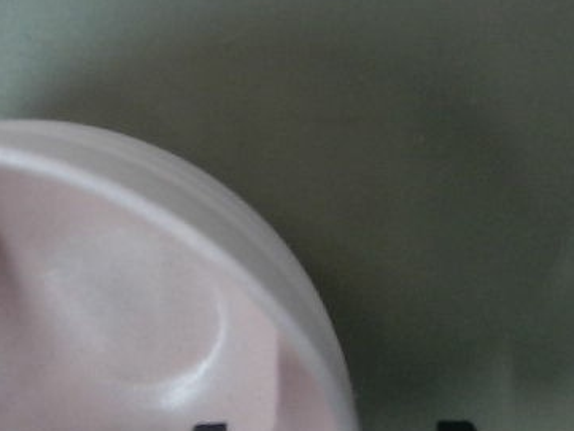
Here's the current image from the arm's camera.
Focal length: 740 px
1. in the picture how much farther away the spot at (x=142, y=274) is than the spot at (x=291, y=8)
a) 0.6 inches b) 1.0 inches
b
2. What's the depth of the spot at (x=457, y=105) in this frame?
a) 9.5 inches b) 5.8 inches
b
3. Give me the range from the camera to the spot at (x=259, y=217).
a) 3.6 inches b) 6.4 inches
b
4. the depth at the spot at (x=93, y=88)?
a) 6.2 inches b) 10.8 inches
a
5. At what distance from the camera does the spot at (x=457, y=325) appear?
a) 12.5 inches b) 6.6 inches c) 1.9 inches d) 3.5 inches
b
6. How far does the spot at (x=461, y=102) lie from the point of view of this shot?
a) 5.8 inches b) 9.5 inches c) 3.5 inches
a
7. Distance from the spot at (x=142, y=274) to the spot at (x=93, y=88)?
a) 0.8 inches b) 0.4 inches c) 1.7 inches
c
